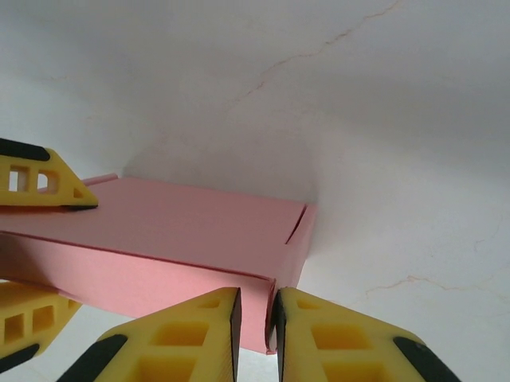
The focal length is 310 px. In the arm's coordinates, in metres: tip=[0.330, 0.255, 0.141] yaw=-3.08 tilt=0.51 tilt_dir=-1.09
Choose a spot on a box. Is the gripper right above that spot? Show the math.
Box: pixel (183, 223)
Going straight down, the gripper lands at: (260, 299)
Gap right in the picture ~ -0.045 m
Gap up in the picture ~ 0.018 m
Picture right, in the arm's axes = (cos(yaw), sin(yaw)) = (cos(-3.08), sin(-3.08)) = (-0.998, -0.062)
Picture up, in the arm's axes = (-sin(yaw), cos(yaw)) = (0.062, -0.998)
Move = gap right * picture right + gap up * picture up = -0.045 * (-0.998, -0.062) + 0.018 * (0.062, -0.998) = (0.046, -0.015) m
Goal = tip + move = (0.330, 0.255) + (0.046, -0.015) = (0.376, 0.240) m
Distance to move = sqrt(0.046**2 + (-0.015)**2) = 0.048 m
Lined up (within 0.02 m)? 0.048 >= 0.02, so no
